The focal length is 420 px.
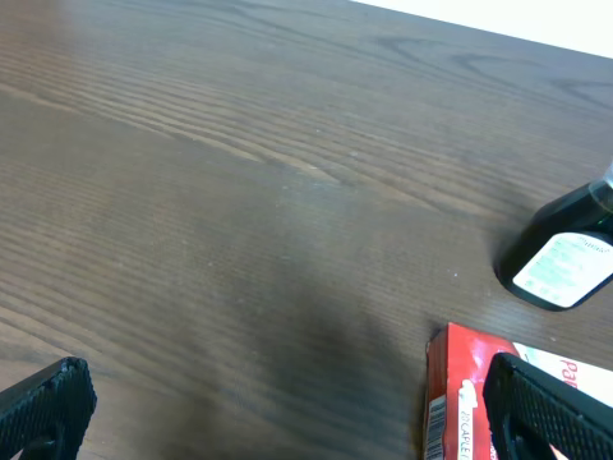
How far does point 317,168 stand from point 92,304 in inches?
7.30

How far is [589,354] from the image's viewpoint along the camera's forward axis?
0.836 feet

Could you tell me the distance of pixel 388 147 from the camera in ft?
1.158

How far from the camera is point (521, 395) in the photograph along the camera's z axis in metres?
0.076

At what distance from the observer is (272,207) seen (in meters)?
0.291

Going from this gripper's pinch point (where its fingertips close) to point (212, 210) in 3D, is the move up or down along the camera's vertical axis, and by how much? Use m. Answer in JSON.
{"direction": "up", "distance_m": 0.047}

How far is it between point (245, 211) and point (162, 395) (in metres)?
0.130

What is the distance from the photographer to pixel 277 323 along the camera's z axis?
23.5 cm

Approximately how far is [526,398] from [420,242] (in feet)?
0.724

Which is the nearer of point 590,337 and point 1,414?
point 1,414

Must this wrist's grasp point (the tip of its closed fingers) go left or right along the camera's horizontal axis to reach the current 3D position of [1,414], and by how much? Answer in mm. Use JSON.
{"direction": "left", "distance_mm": 43}

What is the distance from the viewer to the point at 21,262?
9.20 inches

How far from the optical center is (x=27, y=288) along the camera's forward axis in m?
0.225

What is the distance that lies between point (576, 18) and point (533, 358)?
492 mm

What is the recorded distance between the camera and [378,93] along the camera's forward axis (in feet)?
1.331

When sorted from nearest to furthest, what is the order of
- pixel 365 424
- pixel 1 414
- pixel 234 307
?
pixel 1 414
pixel 365 424
pixel 234 307

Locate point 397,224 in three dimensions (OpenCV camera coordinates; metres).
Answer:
(0.064, -0.004, 0.299)

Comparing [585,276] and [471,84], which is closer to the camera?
[585,276]

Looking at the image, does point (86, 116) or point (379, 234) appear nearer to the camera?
point (379, 234)

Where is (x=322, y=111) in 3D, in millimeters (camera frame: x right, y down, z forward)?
(14, -106, 373)

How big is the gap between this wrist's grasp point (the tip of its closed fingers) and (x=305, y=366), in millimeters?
134

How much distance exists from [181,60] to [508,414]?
40.8 centimetres

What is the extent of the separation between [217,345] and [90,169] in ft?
0.546

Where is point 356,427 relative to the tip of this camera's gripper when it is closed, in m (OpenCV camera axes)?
(0.032, 0.064, 0.112)

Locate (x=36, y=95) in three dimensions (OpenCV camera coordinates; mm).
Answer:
(-229, -115, 334)

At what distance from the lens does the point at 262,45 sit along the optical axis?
0.437 metres

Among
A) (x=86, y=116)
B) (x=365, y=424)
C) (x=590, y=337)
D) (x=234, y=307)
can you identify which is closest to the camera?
(x=365, y=424)
